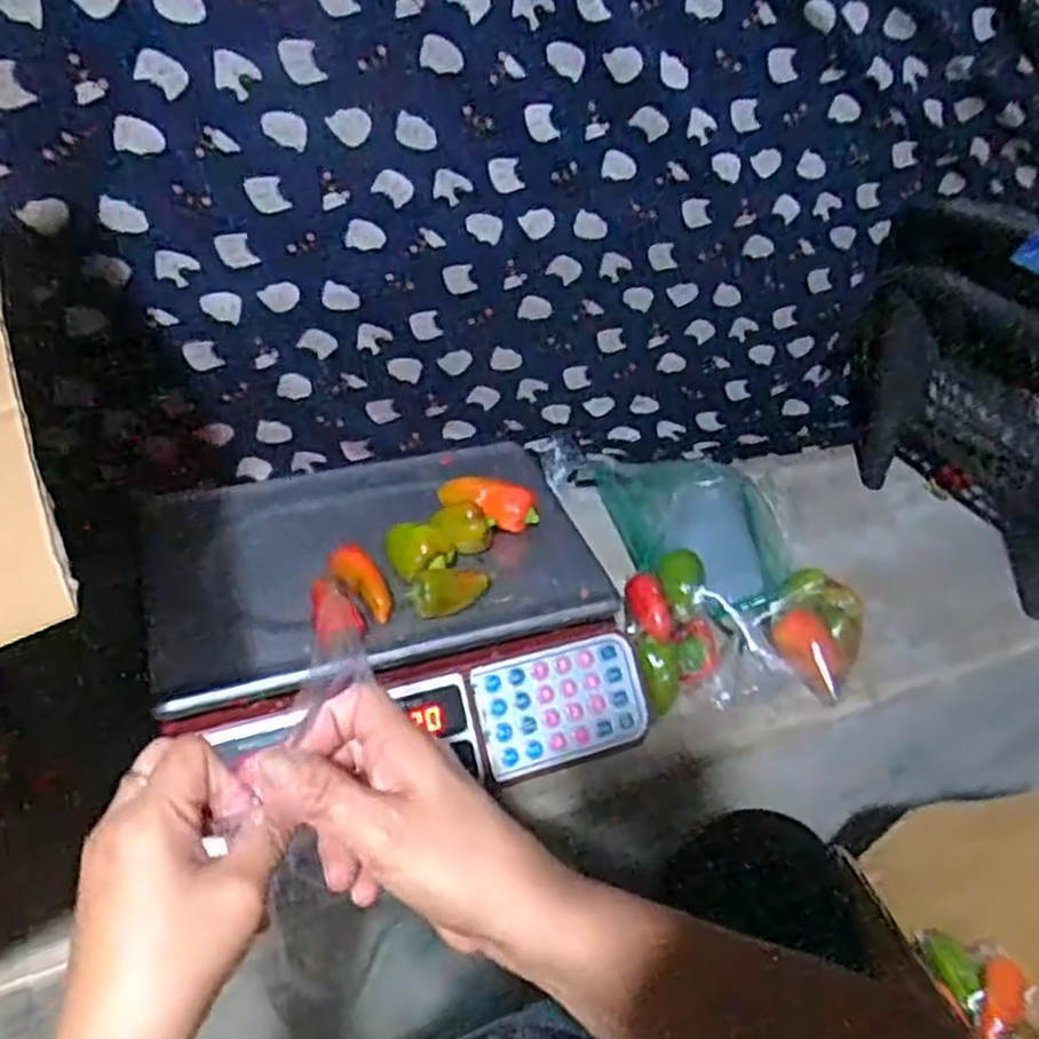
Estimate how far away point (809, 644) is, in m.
0.726
